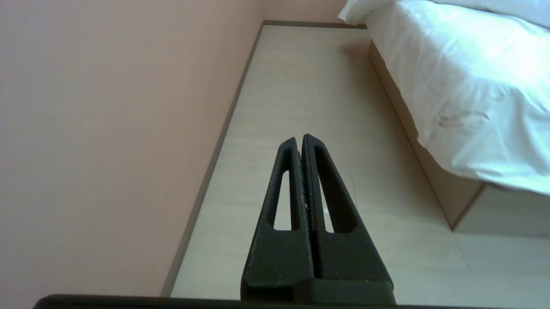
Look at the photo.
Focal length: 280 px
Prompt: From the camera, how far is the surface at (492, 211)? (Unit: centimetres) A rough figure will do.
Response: 83 centimeters

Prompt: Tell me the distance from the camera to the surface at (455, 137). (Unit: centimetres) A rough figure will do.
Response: 66 centimeters

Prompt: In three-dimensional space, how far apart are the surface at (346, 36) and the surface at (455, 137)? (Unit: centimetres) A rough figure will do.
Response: 191 centimeters

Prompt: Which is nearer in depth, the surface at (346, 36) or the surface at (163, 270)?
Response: The surface at (163, 270)

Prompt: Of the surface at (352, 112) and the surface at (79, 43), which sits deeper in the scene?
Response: The surface at (352, 112)

